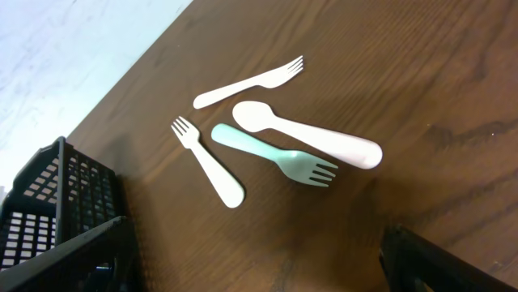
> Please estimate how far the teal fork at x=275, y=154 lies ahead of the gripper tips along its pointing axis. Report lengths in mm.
148 mm.
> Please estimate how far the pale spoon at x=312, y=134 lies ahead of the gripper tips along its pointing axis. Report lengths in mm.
146 mm.
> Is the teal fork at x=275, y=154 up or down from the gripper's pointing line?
Down.
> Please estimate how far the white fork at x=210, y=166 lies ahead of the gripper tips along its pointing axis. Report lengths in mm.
180 mm.
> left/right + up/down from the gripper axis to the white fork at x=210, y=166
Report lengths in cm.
Left: 5.1 cm / down: 7.0 cm.
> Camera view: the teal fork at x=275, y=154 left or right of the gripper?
Right.
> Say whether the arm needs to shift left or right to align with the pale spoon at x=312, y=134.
Right.
